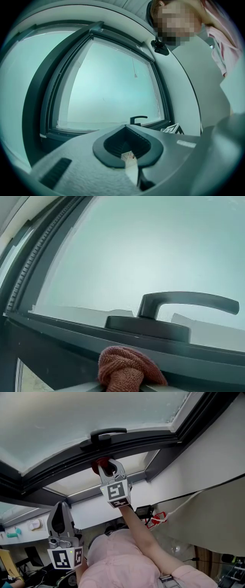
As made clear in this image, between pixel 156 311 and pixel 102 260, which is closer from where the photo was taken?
pixel 156 311

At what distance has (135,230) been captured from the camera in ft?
0.982

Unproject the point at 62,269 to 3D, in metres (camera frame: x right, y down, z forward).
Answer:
(-0.189, -0.085, 0.354)

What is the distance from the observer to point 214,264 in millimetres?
183

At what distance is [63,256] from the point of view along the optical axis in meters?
0.396

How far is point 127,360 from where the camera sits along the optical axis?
81 mm

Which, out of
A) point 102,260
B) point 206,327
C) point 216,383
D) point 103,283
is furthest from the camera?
point 102,260

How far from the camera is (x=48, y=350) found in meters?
0.140

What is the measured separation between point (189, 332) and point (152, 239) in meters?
0.226

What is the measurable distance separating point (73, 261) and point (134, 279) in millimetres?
222

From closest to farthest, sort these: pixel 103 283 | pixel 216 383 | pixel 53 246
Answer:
pixel 216 383 → pixel 103 283 → pixel 53 246

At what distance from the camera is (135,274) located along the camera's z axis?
232mm

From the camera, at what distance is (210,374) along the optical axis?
57mm

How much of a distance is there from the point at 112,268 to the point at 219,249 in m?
0.230

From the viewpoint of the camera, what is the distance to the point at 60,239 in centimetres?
43.4

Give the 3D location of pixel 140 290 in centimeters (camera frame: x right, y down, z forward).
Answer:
(3.3, -0.7, 20.9)

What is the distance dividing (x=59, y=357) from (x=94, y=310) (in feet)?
0.378

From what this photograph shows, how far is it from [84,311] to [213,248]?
298mm

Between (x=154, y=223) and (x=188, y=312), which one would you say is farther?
(x=154, y=223)

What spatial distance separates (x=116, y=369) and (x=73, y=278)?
0.927ft

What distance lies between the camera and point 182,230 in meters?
0.247

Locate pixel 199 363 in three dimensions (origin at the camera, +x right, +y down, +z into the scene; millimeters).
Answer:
(60, 50, 66)

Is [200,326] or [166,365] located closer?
[166,365]
